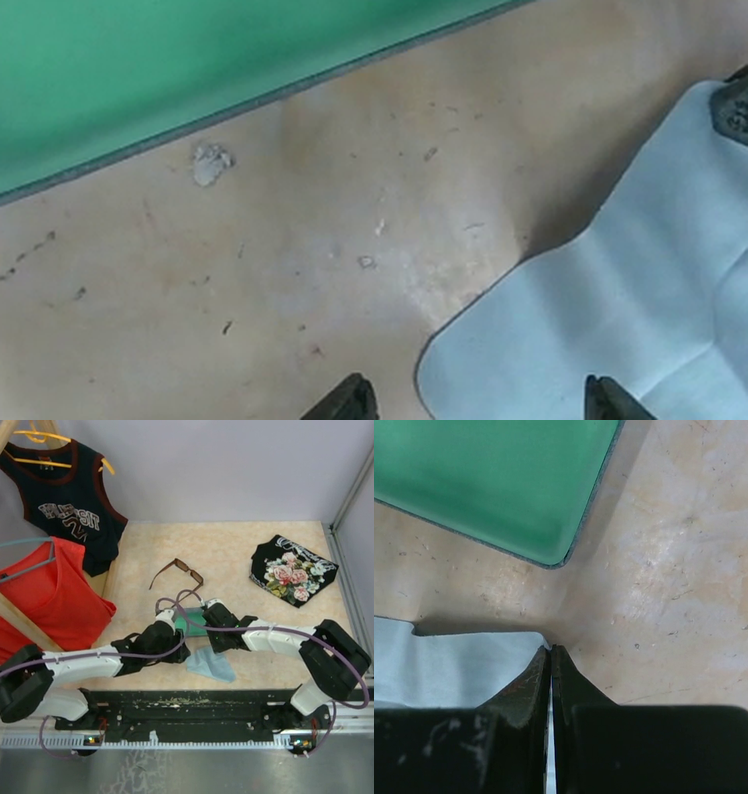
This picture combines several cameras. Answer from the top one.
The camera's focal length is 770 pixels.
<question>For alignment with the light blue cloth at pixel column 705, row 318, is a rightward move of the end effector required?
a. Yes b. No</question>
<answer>a. Yes</answer>
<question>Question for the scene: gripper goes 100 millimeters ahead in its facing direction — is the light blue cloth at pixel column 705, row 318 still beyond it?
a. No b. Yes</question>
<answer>a. No</answer>
